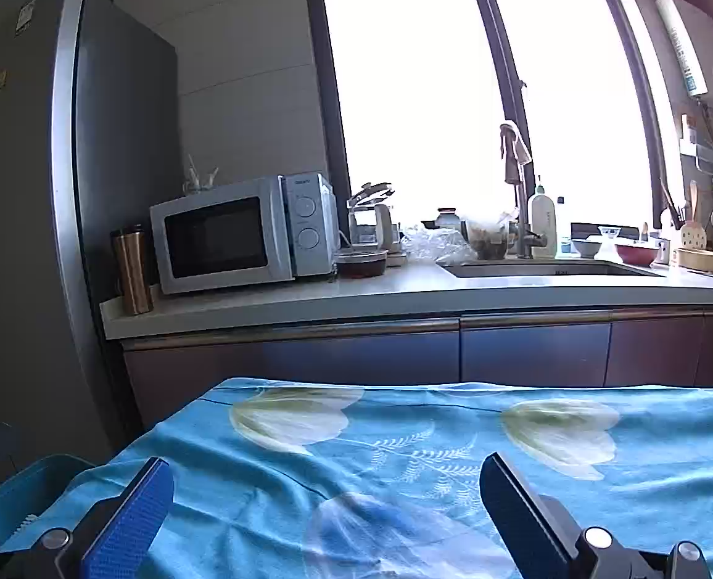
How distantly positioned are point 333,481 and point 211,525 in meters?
0.110

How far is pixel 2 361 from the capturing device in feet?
2.150

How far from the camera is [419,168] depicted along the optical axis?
51.40 inches

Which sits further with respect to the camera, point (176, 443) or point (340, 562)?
point (176, 443)

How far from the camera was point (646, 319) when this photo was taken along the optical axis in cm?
65.0

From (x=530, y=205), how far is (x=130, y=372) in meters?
1.230

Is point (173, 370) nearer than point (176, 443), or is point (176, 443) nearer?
point (176, 443)

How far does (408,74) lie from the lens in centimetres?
125.3

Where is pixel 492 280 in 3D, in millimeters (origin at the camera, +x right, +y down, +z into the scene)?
(276, -26, 739)

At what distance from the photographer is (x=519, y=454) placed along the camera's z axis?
0.995 feet

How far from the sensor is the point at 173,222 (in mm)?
884

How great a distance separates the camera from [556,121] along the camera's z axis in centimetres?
125.0

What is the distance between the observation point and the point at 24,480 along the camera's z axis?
13.71 inches

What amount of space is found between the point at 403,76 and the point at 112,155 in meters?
1.015

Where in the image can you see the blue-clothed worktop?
(662, 472)

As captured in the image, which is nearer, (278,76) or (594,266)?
(594,266)

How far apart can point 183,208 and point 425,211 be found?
763mm

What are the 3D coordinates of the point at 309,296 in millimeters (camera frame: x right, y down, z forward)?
(-87, 13, 707)
